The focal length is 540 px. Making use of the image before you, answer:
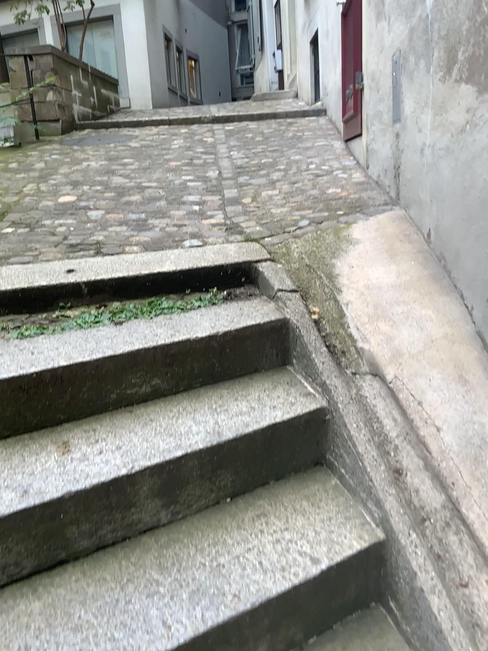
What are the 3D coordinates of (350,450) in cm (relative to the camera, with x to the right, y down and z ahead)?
(28, 34, 139)

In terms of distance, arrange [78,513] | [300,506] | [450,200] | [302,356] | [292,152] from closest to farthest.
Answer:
1. [78,513]
2. [300,506]
3. [302,356]
4. [450,200]
5. [292,152]

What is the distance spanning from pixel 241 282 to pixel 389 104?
1.37 meters

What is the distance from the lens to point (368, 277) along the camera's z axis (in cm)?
198

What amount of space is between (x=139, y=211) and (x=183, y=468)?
1855mm

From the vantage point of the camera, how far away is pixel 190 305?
1.87 m

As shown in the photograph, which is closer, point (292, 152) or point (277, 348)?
point (277, 348)

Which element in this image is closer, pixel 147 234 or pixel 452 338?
pixel 452 338

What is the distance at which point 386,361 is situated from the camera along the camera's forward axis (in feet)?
5.22

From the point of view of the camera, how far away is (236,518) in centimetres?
132

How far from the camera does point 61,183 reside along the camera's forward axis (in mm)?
3562

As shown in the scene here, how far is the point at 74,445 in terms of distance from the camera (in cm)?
133

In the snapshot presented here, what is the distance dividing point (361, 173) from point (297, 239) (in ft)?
3.91

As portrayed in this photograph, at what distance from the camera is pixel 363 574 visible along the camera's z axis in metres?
1.26

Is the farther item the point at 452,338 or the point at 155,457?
the point at 452,338

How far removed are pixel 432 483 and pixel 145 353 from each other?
84 centimetres

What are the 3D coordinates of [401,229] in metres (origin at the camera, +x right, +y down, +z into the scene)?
(0.67, -0.38, 2.30)

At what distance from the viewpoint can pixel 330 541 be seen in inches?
48.4

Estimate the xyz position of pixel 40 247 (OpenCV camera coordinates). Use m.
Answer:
(-0.89, -0.32, 2.39)

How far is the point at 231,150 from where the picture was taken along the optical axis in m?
4.27

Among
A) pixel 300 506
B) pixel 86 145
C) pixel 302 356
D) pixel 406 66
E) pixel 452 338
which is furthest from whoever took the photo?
pixel 86 145

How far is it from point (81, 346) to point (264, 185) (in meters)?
1.98

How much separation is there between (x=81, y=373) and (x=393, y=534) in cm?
89
